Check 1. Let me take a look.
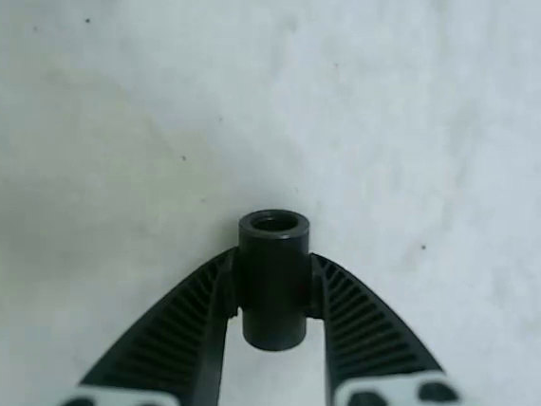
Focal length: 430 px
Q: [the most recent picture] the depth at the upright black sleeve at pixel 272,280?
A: about 11.5 cm
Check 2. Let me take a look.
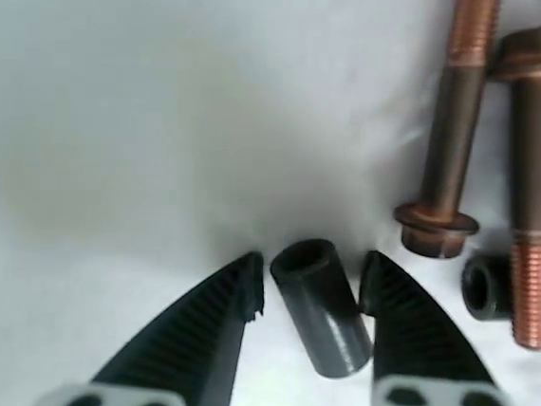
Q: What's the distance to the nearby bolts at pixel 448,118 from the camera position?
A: about 10.5 cm
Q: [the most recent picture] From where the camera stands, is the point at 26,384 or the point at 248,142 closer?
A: the point at 248,142
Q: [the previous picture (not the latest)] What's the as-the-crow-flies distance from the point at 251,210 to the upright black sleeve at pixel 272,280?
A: about 2.1 cm
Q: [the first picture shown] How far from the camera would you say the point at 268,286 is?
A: about 11.5 cm
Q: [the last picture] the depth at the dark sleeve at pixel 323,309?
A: about 12.1 cm
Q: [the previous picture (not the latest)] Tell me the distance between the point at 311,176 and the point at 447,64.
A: about 4.6 cm
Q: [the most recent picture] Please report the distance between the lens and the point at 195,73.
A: about 11.1 cm
